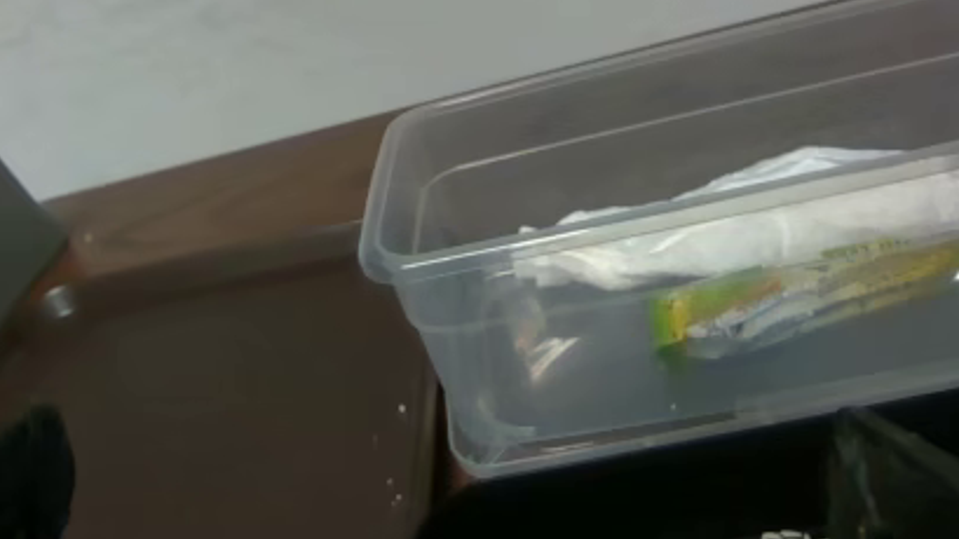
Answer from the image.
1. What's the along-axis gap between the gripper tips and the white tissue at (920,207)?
21.9 cm or so.
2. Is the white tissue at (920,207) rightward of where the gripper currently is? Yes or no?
Yes
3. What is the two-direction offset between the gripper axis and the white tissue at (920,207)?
It's 20.4 cm to the right and 6.7 cm down in the gripper's frame.
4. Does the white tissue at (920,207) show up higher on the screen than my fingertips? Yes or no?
Yes.
